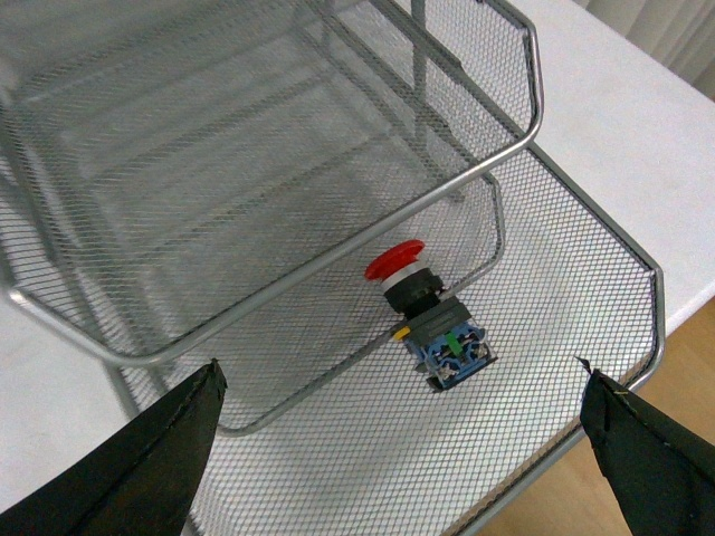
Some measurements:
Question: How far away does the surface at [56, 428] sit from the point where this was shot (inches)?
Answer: Looks like 11.9 in.

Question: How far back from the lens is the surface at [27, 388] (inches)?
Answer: Close to 12.4 in.

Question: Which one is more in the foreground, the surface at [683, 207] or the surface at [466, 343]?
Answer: The surface at [466, 343], by the look of it.

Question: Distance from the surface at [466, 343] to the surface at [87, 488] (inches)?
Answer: It comes to 7.2 in.

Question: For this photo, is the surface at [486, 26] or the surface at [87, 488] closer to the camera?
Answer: The nearer one is the surface at [87, 488].

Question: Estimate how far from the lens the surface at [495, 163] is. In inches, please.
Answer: It's 9.1 in away.

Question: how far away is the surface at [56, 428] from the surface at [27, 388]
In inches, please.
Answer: ~1.6 in

